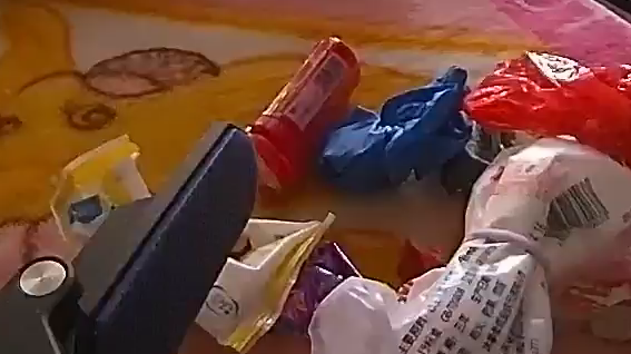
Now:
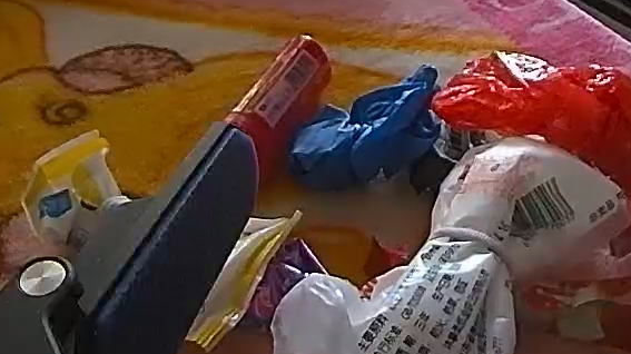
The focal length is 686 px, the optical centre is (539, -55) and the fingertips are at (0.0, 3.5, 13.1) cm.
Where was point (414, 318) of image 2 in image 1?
[454, 321]
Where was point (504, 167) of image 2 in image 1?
[538, 168]
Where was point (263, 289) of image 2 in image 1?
[297, 293]
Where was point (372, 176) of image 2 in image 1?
[403, 178]
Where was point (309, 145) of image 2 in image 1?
[340, 147]
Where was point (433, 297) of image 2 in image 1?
[472, 299]
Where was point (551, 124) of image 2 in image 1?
[583, 124]
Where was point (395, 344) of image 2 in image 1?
[435, 346]
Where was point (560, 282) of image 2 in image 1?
[594, 282]
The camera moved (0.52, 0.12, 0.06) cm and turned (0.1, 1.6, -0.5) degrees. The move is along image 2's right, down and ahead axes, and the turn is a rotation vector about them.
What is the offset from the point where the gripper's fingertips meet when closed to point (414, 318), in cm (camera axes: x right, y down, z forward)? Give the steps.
Match in image 1: (454, 321)
Lens distortion: too large to triangulate
Depth by eye ~ 16.4 cm
Right of the camera ~ -3.4 cm
Down from the camera ~ 10.2 cm
From the fingertips = (right, down, depth) - fingertips = (-3.4, 10.2, 16.4) - (0.0, 3.5, 13.1) = (-3.4, 6.7, 3.3) cm
Between the fingers? no
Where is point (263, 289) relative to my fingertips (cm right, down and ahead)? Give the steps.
Match in image 1: (297, 293)
Lens distortion: too large to triangulate
Depth by eye ~ 21.4 cm
Right of the camera ~ -10.2 cm
Down from the camera ~ 12.7 cm
From the fingertips = (right, down, depth) - fingertips = (-10.2, 12.7, 21.4) - (0.0, 3.5, 13.1) = (-10.2, 9.2, 8.3) cm
Between the fingers? no
